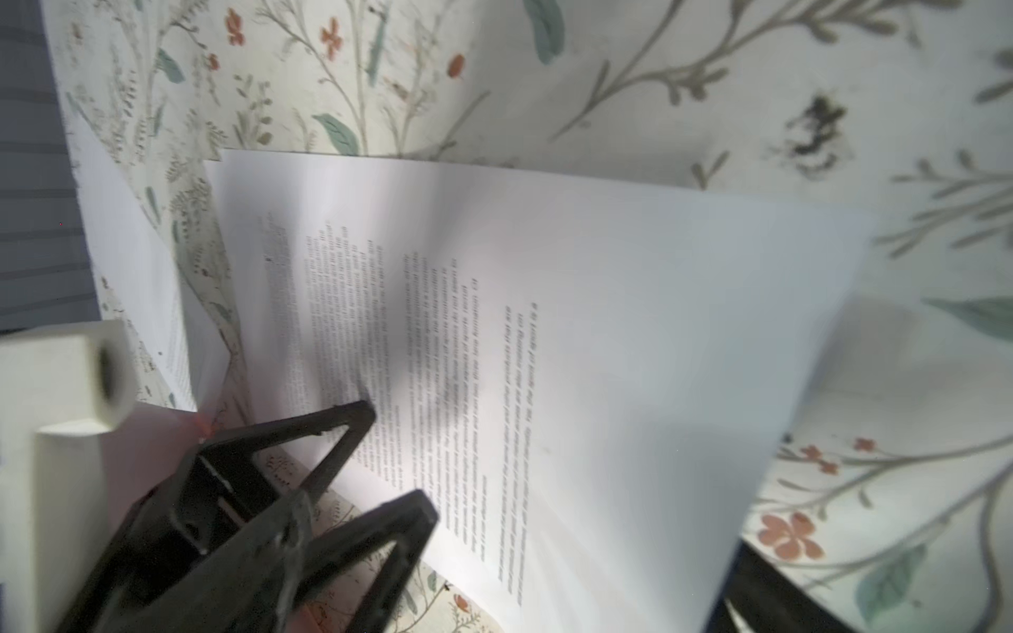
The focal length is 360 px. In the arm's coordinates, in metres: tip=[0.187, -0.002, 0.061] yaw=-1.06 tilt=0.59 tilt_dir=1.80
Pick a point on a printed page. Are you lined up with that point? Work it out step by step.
Printed page: pixel (575, 333)
Spot straight below the gripper: (563, 404)
Offset right in the image ≈ 0.002 m
Offset up in the image ≈ 0.029 m
Image right, in the arm's axes = (cos(yaw), sin(yaw)) = (cos(-1.06), sin(-1.06)) = (0.489, -0.872)
Image up, in the arm's axes = (-sin(yaw), cos(yaw)) = (0.872, 0.489)
Move = offset right × image right + offset up × image up = 0.002 × (0.489, -0.872) + 0.029 × (0.872, 0.489) = (0.026, 0.012) m
New position = tip + move = (0.187, -0.002) + (0.026, 0.012) = (0.213, 0.010) m
Length of the move = √(0.026² + 0.012²) = 0.029 m
Lined up (within 0.02 m)? 0.029 ≥ 0.02, so no
